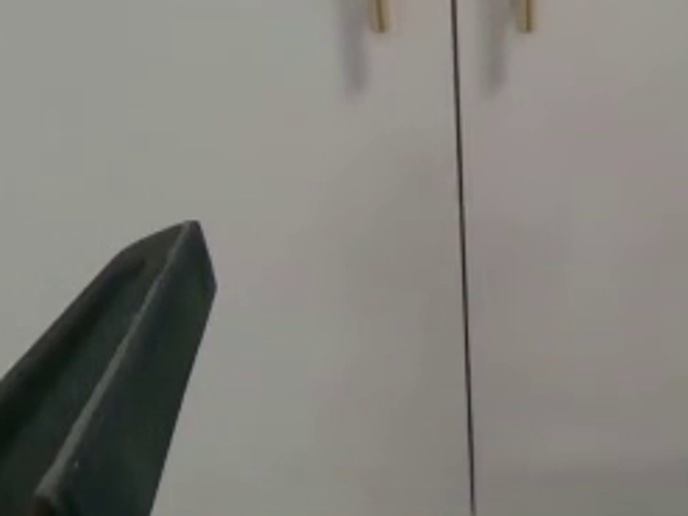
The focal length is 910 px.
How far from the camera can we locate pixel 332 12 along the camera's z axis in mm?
502

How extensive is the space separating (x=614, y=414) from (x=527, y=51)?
0.932ft

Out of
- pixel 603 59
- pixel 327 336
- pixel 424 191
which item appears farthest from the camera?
pixel 327 336

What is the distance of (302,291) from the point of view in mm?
615

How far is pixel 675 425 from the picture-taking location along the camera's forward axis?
63.9cm

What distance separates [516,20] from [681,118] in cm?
11.4

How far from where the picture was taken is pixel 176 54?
53.0cm

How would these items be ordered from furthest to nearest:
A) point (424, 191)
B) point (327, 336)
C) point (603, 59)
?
point (327, 336), point (424, 191), point (603, 59)

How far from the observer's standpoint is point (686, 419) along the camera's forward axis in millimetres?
634

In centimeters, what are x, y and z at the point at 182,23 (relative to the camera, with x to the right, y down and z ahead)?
(-8.5, -12.7, 51.9)

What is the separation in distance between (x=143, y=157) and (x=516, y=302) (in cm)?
24.9

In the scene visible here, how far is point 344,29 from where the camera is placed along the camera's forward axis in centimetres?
50.6

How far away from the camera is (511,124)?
20.61 inches

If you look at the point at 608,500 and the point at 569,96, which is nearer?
the point at 569,96

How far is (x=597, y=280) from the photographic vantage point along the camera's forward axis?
0.576 meters

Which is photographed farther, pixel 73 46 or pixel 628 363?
pixel 628 363

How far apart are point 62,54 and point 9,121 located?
0.195 feet

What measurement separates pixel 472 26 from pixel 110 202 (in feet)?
0.824

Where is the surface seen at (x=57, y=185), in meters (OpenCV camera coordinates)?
(-0.172, -0.044, 0.592)

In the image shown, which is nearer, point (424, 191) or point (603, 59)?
point (603, 59)

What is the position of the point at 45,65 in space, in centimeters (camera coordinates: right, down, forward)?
(-16.4, -10.8, 54.7)

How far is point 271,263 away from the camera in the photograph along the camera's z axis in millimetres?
604

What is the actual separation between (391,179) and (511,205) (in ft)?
0.245
